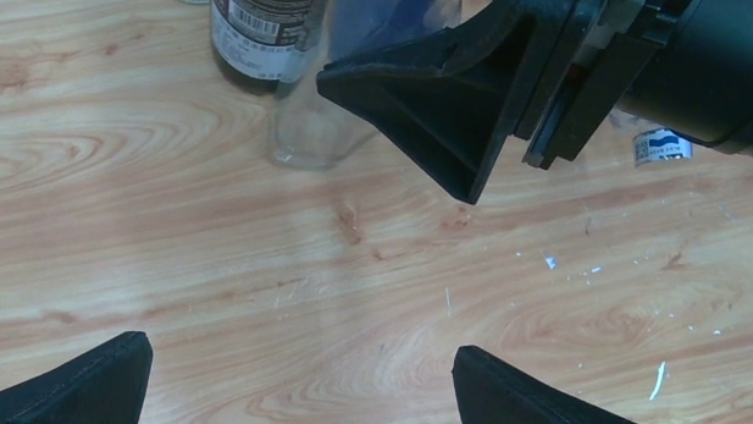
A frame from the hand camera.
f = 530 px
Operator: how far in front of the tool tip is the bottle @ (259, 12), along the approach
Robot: around 204 millimeters
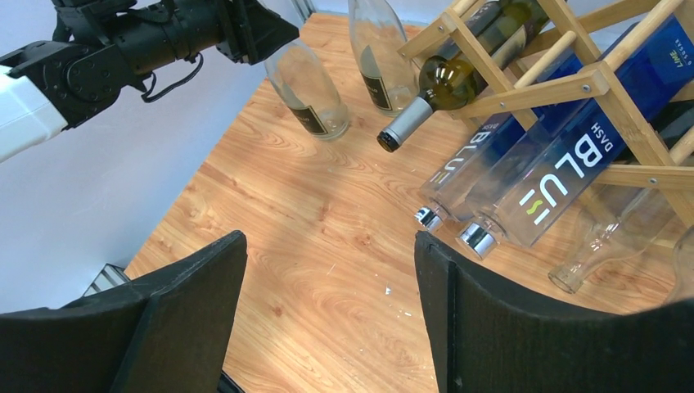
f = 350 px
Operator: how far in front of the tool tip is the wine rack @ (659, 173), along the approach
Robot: around 120 millimeters
